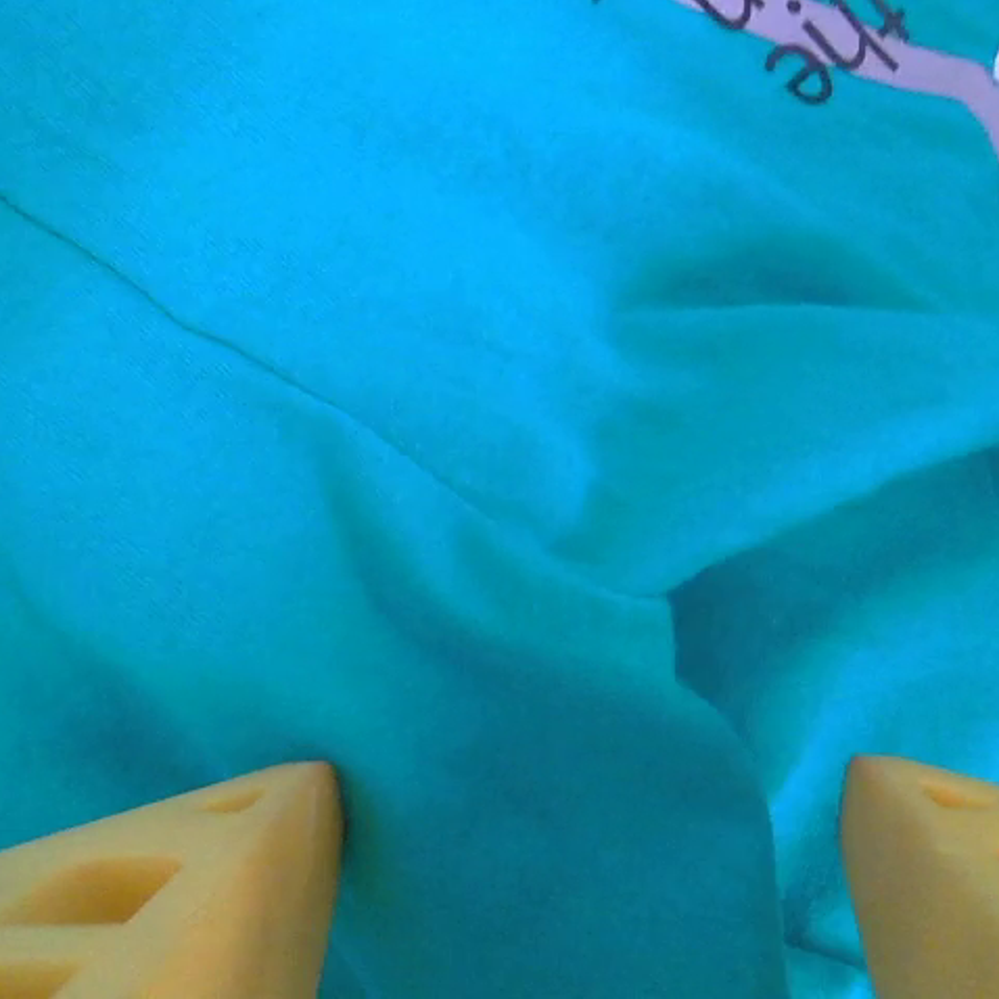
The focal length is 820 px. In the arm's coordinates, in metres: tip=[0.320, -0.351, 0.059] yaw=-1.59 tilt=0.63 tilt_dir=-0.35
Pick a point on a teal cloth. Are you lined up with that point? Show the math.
Teal cloth: at (513, 414)
Going straight down, the gripper lands at: (580, 800)
Offset right in the image ≈ -0.006 m
Offset up in the image ≈ 0.049 m
Image right, in the arm's axes = (cos(yaw), sin(yaw)) = (cos(-1.59), sin(-1.59)) = (-0.019, -1.000)
Image up, in the arm's axes = (-sin(yaw), cos(yaw)) = (1.000, -0.019)
Move = offset right · image right + offset up · image up = -0.006 · (-0.019, -1.000) + 0.049 · (1.000, -0.019) = (0.049, 0.005) m
Target = tip + move = (0.320, -0.351) + (0.049, 0.005) = (0.369, -0.346) m
Length of the move = √(0.049² + 0.005²) = 0.049 m
Lined up (within 0.02 m)? 0.049 ≥ 0.02, so no
